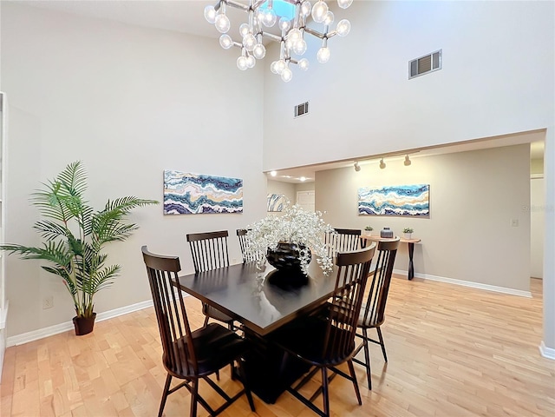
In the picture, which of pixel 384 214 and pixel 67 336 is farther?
pixel 384 214

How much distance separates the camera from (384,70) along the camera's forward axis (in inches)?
126

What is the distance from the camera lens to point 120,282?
119 inches

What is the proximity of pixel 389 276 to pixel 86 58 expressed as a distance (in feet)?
12.9

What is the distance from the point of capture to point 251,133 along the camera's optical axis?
4449mm

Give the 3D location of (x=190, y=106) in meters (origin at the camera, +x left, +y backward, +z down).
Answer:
(1.33, -3.62, -1.55)

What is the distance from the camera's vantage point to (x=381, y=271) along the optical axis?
191 centimetres

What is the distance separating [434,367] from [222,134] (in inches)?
156

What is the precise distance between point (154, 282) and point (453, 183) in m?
4.99

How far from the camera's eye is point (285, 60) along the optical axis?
220cm

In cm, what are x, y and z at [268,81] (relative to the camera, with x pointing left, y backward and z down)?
(18, -460, -246)

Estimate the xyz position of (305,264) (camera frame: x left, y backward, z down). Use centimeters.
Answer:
(-22, -187, 44)

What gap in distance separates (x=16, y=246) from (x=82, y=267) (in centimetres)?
55

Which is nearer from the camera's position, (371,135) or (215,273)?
(215,273)

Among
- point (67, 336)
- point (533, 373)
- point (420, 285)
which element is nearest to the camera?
point (533, 373)

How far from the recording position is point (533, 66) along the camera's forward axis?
2262mm

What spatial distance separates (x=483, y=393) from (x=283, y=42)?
321 centimetres

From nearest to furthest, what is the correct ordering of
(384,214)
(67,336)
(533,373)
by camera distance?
(533,373)
(67,336)
(384,214)

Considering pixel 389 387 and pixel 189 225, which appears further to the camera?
pixel 189 225

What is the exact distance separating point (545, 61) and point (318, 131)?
2454mm

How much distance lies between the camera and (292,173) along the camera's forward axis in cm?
586

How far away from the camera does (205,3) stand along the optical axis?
2.99 meters

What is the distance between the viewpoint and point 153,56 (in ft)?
10.7
